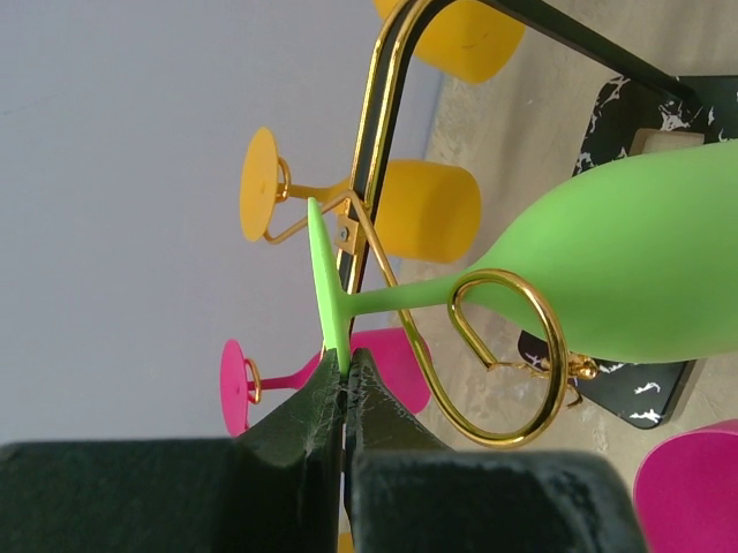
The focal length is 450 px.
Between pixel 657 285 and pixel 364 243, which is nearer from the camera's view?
pixel 657 285

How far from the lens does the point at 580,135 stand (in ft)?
1.356

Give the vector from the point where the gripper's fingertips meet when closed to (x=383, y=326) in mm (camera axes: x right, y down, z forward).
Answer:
(21, 44, 519)

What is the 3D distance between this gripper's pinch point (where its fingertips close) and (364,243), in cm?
7.3

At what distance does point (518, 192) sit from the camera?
18.54 inches

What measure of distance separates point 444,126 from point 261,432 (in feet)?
1.799

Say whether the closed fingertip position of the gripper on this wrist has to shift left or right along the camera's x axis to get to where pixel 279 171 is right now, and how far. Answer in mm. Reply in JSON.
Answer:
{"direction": "left", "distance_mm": 51}

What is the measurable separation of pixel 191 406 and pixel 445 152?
0.458 m

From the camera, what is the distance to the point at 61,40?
1.293 feet

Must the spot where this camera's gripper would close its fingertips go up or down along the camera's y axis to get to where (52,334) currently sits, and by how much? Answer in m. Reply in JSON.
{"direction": "down", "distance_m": 0.032}

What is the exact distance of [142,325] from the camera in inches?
20.08

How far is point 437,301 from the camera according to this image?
151 millimetres

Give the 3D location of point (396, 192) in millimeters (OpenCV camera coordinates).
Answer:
(15, -63, 323)

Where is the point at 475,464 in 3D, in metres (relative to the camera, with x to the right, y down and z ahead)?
(0.007, 0.014, 0.033)

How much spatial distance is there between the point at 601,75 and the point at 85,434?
2.172 feet

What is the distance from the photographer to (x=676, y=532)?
0.704 ft

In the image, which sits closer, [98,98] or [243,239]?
[98,98]

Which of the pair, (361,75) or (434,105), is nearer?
(361,75)

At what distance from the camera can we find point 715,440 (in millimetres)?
213

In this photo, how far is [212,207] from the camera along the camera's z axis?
0.508 m

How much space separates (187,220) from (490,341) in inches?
14.33

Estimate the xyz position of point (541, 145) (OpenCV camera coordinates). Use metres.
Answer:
(0.168, -0.136, 0.449)

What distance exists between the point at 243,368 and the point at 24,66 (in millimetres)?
332

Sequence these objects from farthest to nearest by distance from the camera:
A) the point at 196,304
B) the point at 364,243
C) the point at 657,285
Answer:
the point at 196,304 > the point at 364,243 > the point at 657,285

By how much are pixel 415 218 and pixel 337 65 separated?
29.6 cm

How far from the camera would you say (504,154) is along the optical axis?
0.487 meters

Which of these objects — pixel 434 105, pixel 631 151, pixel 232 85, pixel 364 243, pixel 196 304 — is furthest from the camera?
pixel 434 105
